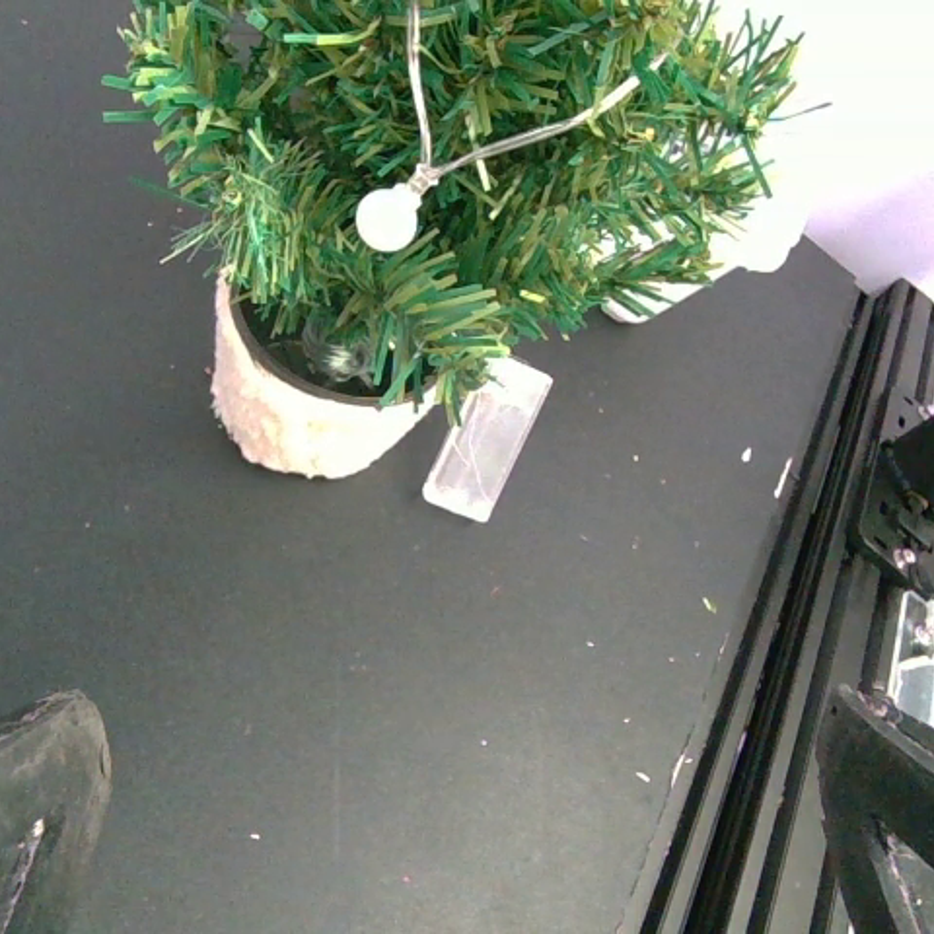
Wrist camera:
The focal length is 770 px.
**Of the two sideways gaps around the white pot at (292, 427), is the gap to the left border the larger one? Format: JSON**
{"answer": "no"}

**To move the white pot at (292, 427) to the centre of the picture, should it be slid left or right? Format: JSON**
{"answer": "right"}

